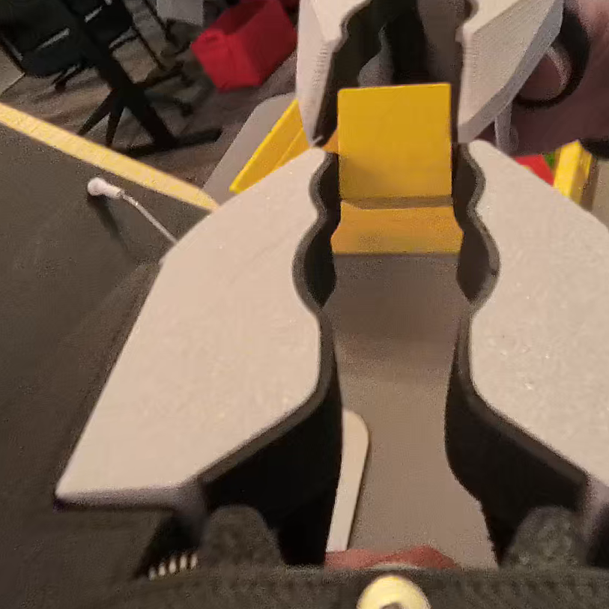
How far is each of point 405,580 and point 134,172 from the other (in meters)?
0.37

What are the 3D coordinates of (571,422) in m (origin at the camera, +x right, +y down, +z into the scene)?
(0.030, 0.013, 0.068)

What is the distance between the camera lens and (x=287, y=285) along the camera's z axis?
9.0 cm

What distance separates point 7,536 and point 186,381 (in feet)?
0.07

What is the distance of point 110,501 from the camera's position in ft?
0.23

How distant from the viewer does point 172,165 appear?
2663 millimetres

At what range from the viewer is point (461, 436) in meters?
0.07

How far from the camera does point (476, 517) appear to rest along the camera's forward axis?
37.0 cm

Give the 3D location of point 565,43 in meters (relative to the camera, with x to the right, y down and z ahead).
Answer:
(0.085, -0.087, 0.177)

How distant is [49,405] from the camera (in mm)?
80

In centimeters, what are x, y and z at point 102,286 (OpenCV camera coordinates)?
(-10.5, -1.4, 34.4)

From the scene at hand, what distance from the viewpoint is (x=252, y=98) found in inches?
107.29

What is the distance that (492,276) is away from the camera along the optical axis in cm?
8.8

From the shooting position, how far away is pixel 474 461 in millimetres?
74
